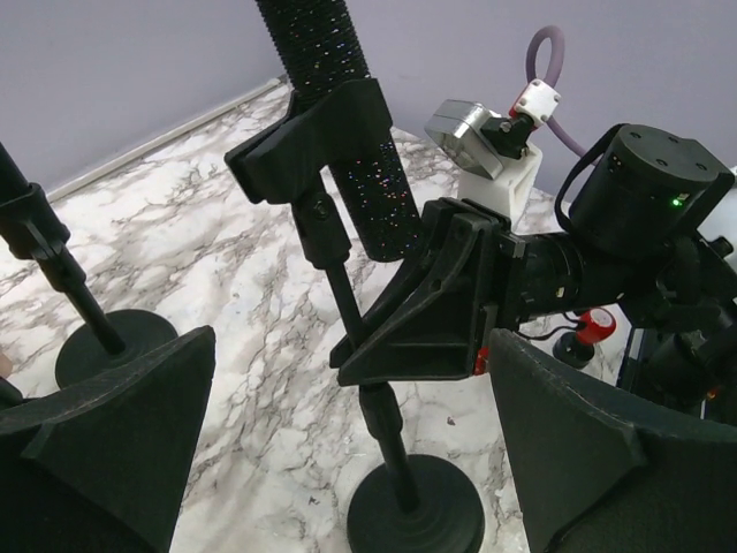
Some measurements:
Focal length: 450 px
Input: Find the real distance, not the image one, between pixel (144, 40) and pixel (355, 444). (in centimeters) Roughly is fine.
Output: Approx. 61 cm
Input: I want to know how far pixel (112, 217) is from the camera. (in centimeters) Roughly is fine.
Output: Approx. 58 cm
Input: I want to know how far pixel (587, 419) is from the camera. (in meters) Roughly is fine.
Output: Approx. 0.08 m
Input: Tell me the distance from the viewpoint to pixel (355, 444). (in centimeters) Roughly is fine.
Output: Approx. 42 cm
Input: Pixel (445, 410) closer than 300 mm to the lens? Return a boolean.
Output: False
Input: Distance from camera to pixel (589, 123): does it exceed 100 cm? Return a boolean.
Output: False
